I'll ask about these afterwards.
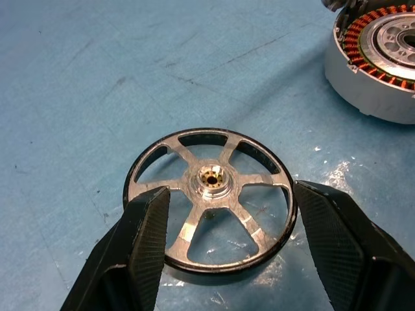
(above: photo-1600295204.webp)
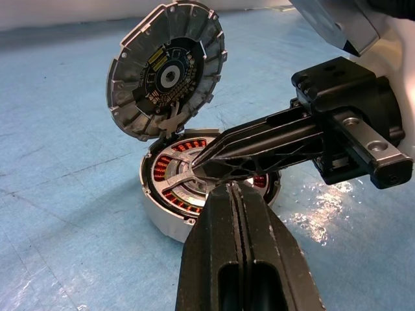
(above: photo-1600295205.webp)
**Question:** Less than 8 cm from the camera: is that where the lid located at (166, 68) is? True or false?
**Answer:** False

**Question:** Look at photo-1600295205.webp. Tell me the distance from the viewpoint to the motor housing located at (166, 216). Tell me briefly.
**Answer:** Close to 14.1 cm.

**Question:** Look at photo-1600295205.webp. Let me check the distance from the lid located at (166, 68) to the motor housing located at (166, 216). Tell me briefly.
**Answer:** Straight line: 8.7 cm.

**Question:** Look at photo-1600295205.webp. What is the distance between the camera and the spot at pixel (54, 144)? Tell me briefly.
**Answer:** Approximately 21.2 cm.

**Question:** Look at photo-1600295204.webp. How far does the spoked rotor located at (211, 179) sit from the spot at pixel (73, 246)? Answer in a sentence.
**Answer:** That's roughly 8.0 cm.

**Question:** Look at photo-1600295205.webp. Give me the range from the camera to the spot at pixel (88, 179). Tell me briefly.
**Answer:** Around 18.8 cm.

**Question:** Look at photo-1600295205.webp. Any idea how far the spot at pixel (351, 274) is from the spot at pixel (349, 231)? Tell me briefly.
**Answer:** Straight line: 3.3 cm.

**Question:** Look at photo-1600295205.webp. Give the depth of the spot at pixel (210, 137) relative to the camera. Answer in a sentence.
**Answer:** The depth is 19.5 cm.

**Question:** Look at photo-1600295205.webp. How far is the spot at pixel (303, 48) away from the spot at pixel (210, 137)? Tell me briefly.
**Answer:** Roughly 37.4 cm.

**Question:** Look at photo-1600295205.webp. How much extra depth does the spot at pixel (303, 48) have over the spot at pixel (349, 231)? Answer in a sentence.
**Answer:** That's about 29.2 cm.

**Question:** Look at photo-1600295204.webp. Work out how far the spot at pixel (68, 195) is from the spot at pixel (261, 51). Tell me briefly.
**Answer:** About 16.2 cm, straight-line.

